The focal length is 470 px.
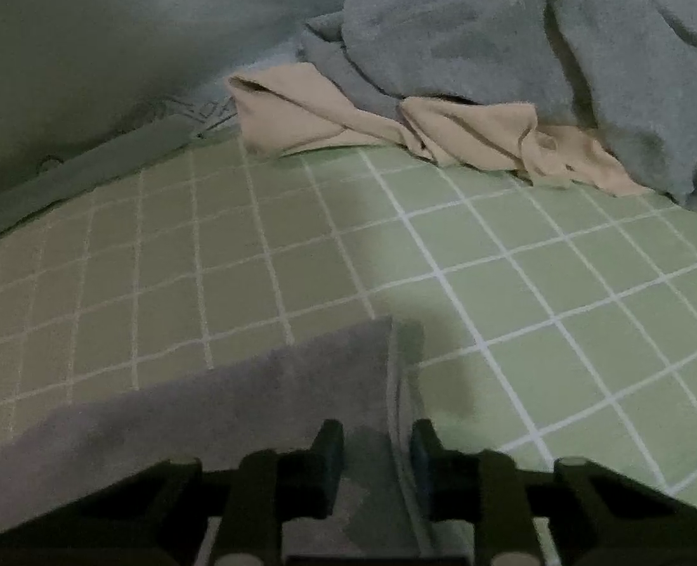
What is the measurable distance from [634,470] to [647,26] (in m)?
0.233

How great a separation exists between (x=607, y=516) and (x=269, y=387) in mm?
139

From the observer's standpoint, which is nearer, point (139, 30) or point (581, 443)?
point (581, 443)

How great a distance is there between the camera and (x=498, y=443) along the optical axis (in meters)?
0.154

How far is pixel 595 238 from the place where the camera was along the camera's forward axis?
222 millimetres

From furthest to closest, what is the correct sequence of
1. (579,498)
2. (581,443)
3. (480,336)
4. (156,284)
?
(156,284), (480,336), (581,443), (579,498)

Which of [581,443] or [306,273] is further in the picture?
[306,273]

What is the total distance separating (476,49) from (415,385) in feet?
0.619

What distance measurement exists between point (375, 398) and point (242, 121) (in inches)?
7.44

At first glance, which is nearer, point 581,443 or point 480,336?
point 581,443

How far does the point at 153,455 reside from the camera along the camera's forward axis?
0.162 m

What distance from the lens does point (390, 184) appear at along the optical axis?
0.875 feet

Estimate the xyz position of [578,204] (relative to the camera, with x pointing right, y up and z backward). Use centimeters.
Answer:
(12.8, 4.6, -24.2)

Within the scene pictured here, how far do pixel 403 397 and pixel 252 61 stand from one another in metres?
0.276

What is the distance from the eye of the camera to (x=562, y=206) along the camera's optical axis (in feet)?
0.792

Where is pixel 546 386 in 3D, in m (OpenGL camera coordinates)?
(0.076, -0.039, -0.167)

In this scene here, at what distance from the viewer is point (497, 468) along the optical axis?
0.083m

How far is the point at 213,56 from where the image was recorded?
0.305m

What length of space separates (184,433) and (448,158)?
8.06 inches

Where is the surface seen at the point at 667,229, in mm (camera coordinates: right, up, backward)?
(179, 34, -224)

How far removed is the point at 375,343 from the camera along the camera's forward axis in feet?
0.607

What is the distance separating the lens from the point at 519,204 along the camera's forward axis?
24.5 cm

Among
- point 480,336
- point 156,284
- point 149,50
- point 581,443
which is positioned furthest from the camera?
point 149,50
